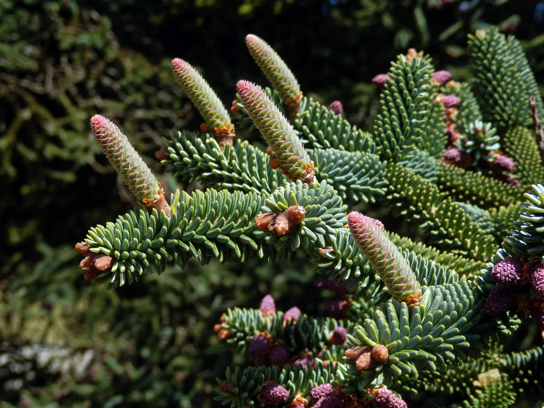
[request] Guess how far the immature female cone at (128,165) is from the lens. Tell me briefly.
[reply] Around 25 cm.
[request] Guess how far pixel (536,213) is from the lens. Tell me briefly.
[reply] Around 23 cm.
[request] Guess how far pixel (526,265) is from the lens. Tell me briefly.
[reply] Around 23 cm.
[request] Guess how far pixel (127,155) is from the lens. Tell me briefly.
[reply] Around 25 cm.
[request] Guess how far pixel (466,245) is from the lens. Tell me briefly.
[reply] Around 31 cm.
